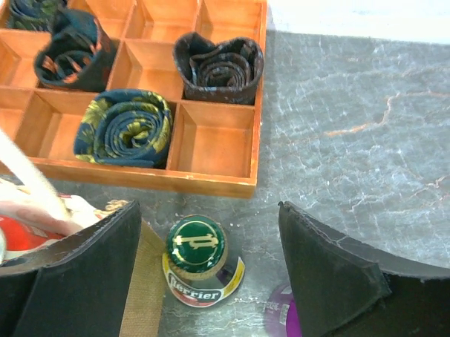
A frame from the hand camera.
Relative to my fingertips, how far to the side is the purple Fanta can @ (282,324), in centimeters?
Right by 5.0 cm

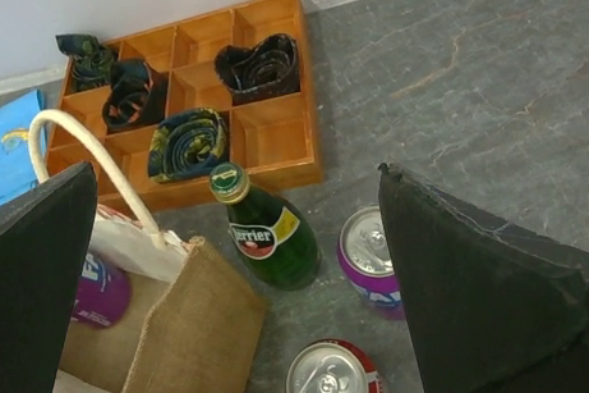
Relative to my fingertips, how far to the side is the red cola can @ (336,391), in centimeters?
Right by 6.3 cm

